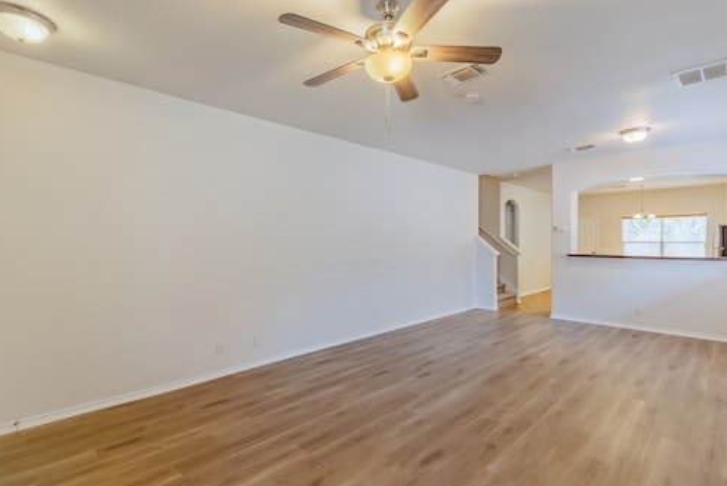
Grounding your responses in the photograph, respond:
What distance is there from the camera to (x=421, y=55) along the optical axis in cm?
208

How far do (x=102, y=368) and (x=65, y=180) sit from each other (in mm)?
1518

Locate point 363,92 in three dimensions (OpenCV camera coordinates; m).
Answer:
(0.01, -1.32, 3.29)

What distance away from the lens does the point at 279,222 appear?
422cm

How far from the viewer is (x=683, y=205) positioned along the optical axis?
891 cm

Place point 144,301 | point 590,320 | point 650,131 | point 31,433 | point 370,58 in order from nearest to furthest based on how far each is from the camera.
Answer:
1. point 370,58
2. point 31,433
3. point 144,301
4. point 650,131
5. point 590,320

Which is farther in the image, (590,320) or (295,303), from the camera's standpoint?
(590,320)

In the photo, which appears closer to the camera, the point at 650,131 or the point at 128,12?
the point at 128,12

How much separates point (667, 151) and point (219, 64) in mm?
5723

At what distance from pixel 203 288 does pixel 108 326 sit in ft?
2.58

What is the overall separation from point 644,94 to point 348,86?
8.59ft

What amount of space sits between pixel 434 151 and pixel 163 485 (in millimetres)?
4734

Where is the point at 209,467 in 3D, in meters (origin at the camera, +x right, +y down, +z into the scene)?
(-0.92, 1.35, 2.30)

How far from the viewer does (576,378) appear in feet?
11.4

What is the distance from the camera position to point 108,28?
243cm

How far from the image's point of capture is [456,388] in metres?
3.34

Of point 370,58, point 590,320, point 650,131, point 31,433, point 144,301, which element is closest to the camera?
point 370,58

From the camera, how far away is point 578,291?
589 cm

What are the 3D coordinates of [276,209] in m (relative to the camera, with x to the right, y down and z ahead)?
(-0.95, -0.37, 4.20)

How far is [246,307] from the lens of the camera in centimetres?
397

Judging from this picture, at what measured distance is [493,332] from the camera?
207 inches

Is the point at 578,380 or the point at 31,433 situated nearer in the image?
the point at 31,433

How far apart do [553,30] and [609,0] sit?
338 millimetres
